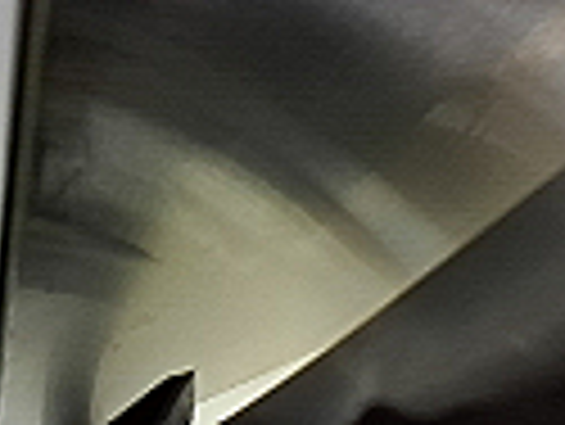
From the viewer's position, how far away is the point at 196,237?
206mm

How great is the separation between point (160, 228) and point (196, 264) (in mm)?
48

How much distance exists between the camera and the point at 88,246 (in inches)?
6.68

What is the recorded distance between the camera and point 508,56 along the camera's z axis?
0.658 feet

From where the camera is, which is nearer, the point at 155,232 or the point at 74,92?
the point at 74,92

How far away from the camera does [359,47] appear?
16.0 centimetres

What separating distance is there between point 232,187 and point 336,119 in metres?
0.056

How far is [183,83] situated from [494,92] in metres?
0.167

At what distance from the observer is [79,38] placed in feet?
0.353

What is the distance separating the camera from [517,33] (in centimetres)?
19.1

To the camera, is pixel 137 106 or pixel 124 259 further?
pixel 124 259

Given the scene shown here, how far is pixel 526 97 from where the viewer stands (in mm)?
235

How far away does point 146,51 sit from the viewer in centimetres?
12.2

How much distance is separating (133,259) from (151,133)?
0.078m

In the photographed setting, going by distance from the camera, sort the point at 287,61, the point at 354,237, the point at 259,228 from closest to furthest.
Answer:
the point at 287,61, the point at 259,228, the point at 354,237

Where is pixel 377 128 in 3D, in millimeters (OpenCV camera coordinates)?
(46, -41, 203)

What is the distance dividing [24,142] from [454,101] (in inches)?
7.50

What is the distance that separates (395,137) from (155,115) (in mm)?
126

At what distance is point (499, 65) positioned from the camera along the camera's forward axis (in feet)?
0.668

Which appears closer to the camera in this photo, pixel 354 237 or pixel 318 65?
pixel 318 65

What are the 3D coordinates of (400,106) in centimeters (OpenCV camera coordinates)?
(5.5, -5.0, 19.6)

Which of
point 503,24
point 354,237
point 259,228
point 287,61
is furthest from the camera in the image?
point 354,237

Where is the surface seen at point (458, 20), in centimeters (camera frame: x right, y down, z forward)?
(7.2, -8.0, 17.3)
